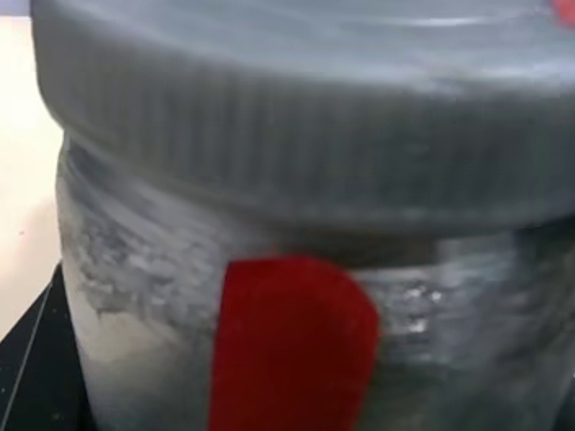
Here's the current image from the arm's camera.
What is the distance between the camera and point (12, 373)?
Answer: Roughly 6.4 centimeters
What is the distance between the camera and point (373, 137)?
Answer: Roughly 5.0 centimeters
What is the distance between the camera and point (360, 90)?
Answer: Roughly 4.9 centimeters
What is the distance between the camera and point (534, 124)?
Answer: Roughly 5.2 centimeters
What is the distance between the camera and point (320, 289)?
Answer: Roughly 5.7 centimeters
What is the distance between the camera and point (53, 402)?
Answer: Roughly 6.1 centimeters
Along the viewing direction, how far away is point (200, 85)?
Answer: Roughly 5.0 centimeters
